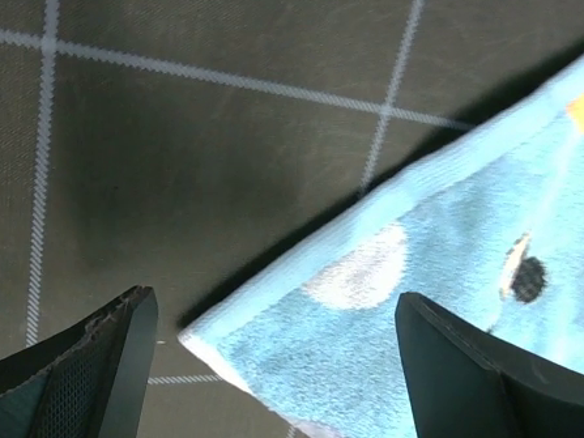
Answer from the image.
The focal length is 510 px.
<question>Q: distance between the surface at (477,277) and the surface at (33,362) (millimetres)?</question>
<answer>~161 mm</answer>
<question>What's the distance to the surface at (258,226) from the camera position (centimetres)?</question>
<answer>Depth: 17.5 cm.</answer>
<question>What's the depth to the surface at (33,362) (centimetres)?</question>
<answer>Approximately 9.0 cm.</answer>
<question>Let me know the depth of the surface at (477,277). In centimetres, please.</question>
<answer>It's roughly 19.9 cm from the lens.</answer>
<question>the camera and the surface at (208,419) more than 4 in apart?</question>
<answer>Yes</answer>
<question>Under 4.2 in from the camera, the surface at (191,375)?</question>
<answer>No</answer>
